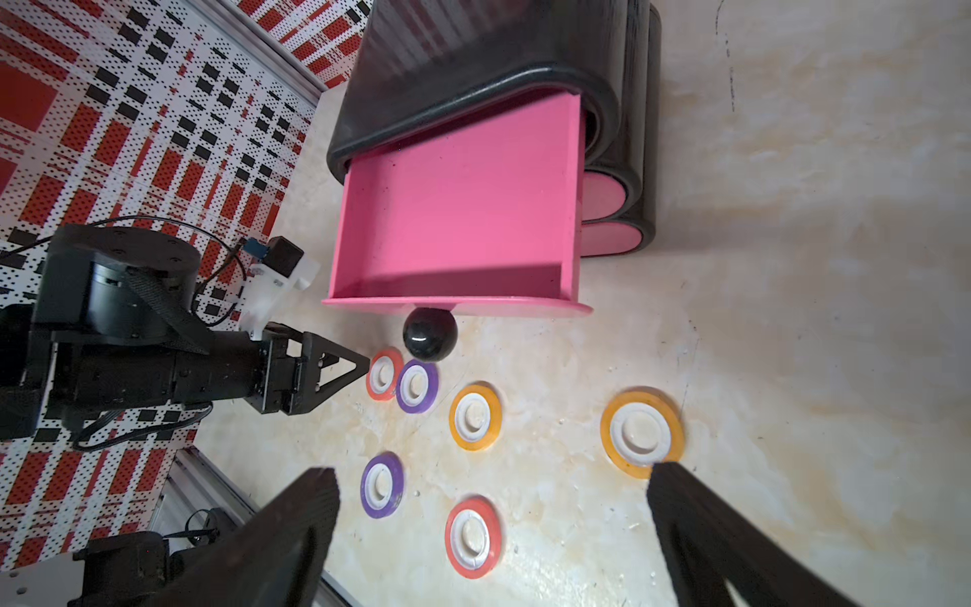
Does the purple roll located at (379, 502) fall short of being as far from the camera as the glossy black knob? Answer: no
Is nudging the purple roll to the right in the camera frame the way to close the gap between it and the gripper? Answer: yes
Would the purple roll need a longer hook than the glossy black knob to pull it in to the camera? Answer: yes
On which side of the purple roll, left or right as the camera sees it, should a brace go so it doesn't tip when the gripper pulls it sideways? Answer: right
